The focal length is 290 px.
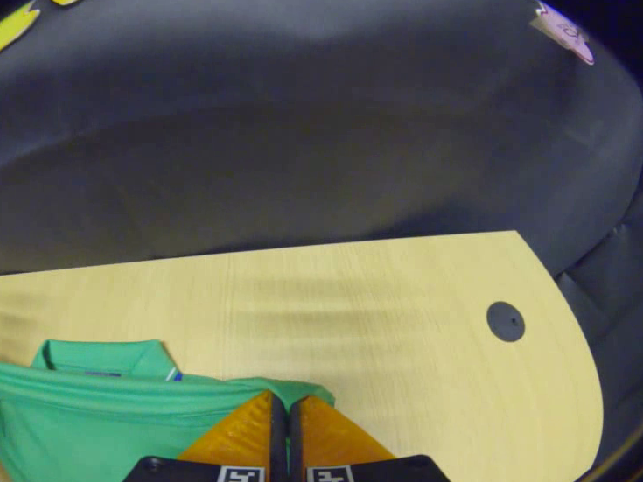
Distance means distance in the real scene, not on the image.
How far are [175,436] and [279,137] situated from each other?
0.275 m

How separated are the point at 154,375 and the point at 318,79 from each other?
0.294 m

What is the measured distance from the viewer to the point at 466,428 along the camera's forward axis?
16.3 cm

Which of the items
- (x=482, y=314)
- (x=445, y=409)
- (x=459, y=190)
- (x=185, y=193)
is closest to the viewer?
(x=445, y=409)

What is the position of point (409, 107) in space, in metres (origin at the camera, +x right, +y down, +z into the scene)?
(0.078, -0.129, 0.205)

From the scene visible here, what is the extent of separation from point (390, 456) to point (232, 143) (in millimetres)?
239

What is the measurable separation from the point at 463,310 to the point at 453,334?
3.7cm

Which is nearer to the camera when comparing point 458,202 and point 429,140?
point 429,140

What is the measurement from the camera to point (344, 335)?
0.769 ft

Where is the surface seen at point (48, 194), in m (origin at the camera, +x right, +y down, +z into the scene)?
(-0.261, -0.064, 0.173)

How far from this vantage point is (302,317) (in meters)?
0.247

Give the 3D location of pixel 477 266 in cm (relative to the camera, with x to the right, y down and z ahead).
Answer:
(19.7, 3.0, 31.4)

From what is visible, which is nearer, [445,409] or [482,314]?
[445,409]

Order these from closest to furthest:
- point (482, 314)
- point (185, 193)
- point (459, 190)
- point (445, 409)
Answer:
point (445, 409)
point (185, 193)
point (482, 314)
point (459, 190)

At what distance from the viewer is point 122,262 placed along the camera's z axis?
0.274 m

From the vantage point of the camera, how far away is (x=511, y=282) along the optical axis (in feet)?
0.975

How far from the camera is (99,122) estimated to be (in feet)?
0.488

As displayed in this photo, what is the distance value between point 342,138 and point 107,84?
19.6 centimetres

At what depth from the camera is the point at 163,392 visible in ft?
0.515

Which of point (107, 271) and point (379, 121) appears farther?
point (107, 271)

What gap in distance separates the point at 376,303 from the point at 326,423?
0.177 meters

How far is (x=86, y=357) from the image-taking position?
0.558 ft

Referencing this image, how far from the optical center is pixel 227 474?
49 mm
